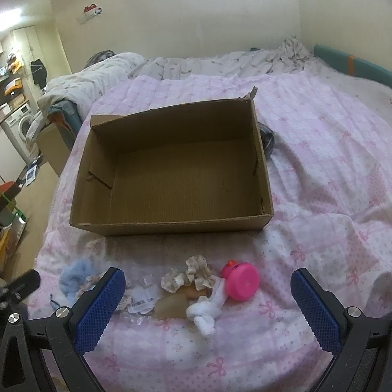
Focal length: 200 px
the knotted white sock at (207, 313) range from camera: 19.4 cm.
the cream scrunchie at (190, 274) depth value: 22.4 cm.
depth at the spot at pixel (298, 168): 34.8 cm.
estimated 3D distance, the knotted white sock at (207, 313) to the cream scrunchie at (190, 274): 5.1 cm.
